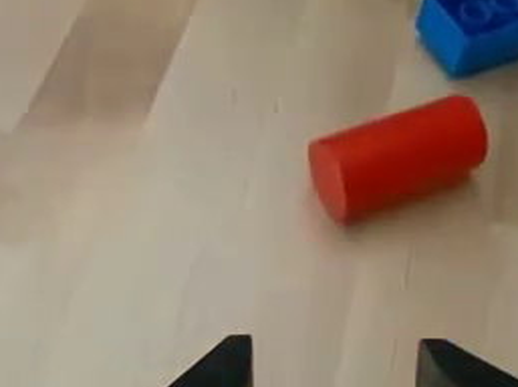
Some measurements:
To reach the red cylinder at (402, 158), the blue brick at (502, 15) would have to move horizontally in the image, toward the left.
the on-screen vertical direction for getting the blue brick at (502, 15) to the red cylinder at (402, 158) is down
